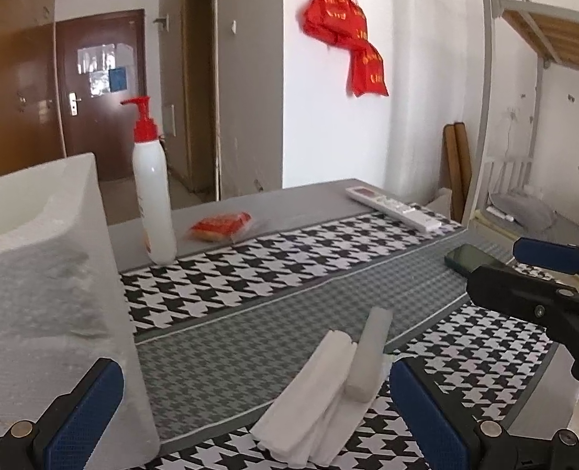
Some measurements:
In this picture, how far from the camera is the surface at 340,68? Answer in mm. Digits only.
1424
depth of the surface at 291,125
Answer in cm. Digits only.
141.8
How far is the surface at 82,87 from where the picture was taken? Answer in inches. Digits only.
107.5
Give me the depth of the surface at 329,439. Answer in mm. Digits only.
177
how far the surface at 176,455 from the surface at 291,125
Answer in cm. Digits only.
141.4
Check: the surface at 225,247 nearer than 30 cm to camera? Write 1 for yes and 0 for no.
0
